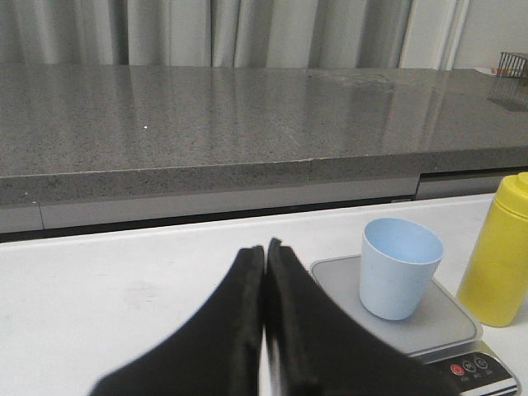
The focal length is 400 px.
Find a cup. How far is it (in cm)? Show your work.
Pixel: (402, 252)
Endpoints: (395, 319), (405, 220)
Apparent span = √((405 − 395)² + (319 − 220)²) = 100 px
Real span ≈ 9.7 cm
Depth = focal length × real span ÷ apparent span = 400 × 9.7 ÷ 100 = 38.8 cm
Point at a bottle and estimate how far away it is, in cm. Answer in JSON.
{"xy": [492, 290], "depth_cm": 45.2}
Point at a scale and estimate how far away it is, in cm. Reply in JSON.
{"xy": [440, 336], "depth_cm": 39.2}
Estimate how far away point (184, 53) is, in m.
1.08
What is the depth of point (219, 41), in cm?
108.5
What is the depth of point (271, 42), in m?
1.17
